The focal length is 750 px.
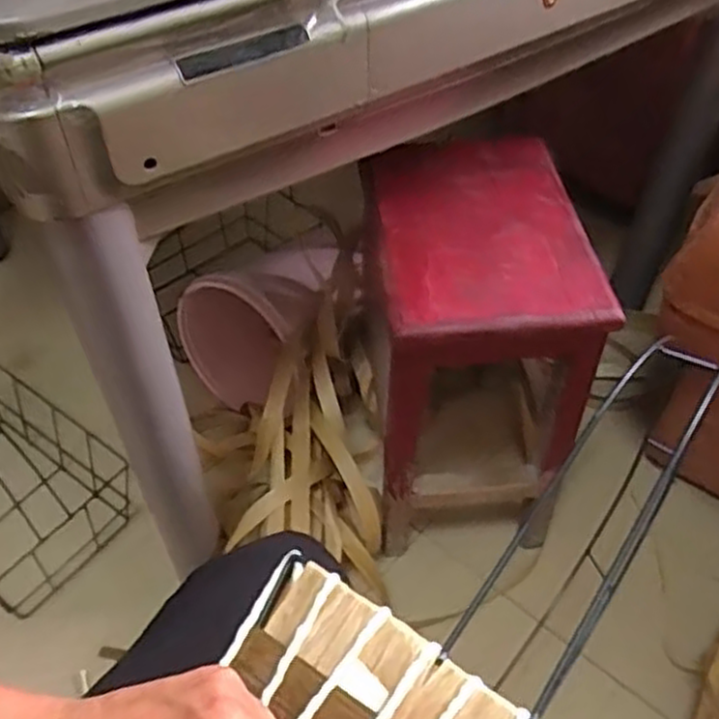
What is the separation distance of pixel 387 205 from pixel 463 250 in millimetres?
112

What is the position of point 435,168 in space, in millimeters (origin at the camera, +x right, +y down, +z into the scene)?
(91, -228, 900)

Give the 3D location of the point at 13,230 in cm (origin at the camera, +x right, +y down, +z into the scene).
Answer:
(-70.2, -26.1, 152.5)

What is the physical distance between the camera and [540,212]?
825 mm

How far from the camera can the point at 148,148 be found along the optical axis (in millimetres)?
512

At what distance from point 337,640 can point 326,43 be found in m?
0.406

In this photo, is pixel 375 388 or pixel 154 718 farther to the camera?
pixel 375 388

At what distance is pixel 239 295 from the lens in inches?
44.06

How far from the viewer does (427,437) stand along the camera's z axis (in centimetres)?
126.8

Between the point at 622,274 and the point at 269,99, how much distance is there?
0.869 metres

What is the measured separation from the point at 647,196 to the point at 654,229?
5.4 cm

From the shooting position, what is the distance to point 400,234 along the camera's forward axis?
0.794 meters

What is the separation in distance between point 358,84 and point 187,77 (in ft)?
0.432

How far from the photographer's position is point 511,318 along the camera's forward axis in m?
0.714

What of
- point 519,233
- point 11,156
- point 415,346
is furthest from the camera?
point 519,233

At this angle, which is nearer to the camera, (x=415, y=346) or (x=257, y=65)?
(x=257, y=65)

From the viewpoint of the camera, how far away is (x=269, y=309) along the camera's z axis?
1.134 metres

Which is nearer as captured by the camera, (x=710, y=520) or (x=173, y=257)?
(x=710, y=520)

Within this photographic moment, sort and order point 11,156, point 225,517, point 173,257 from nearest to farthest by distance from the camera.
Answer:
point 11,156 < point 225,517 < point 173,257

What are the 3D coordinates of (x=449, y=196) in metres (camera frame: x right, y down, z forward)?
(0.102, -0.184, 0.850)

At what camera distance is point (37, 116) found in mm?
461

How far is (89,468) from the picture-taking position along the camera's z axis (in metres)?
1.131

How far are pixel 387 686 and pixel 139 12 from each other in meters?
0.404
